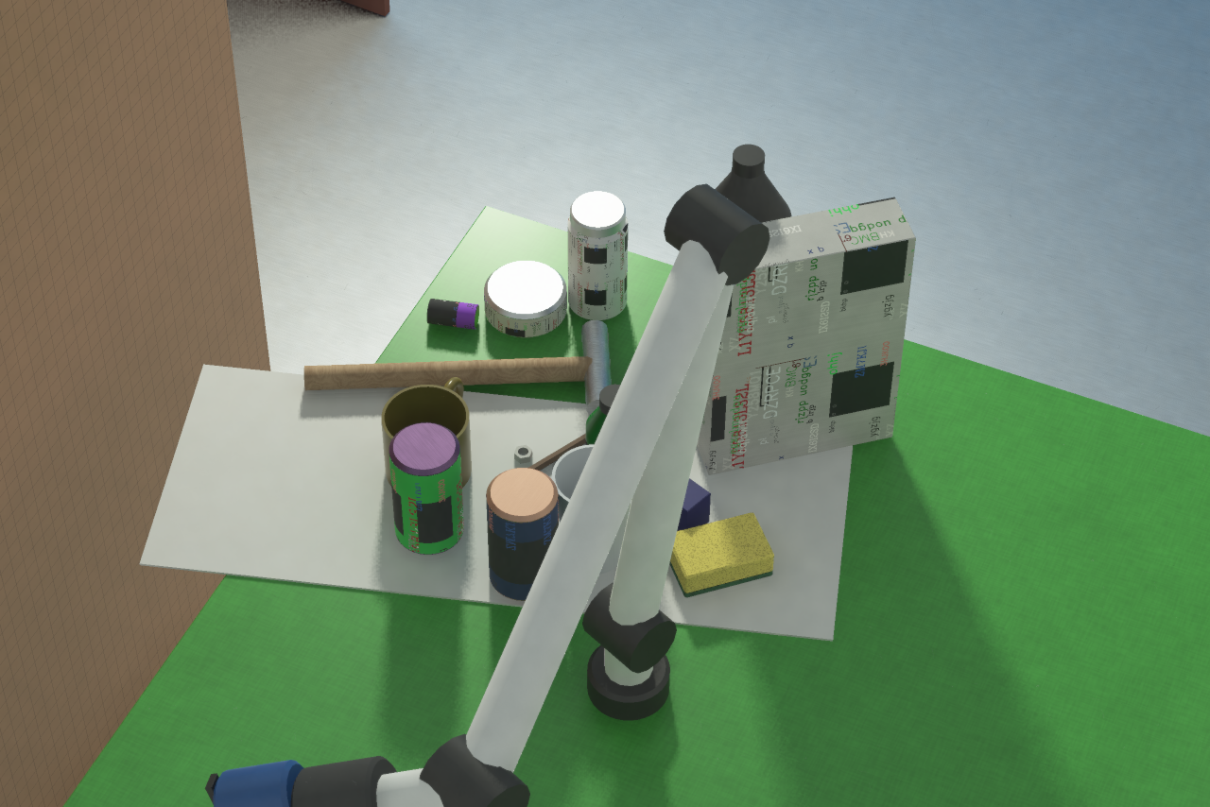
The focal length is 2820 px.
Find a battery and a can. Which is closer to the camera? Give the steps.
Battery: at (453, 314), depth ~ 287.3 cm
Can: at (519, 528), depth ~ 256.3 cm
Compare the depths: 256.3 < 287.3
Closer: can
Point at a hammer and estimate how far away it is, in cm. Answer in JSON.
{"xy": [479, 370], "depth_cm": 281.4}
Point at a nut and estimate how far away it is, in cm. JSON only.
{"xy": [523, 450], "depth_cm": 276.7}
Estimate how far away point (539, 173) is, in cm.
409.3
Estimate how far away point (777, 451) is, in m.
2.75
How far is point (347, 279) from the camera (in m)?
3.94
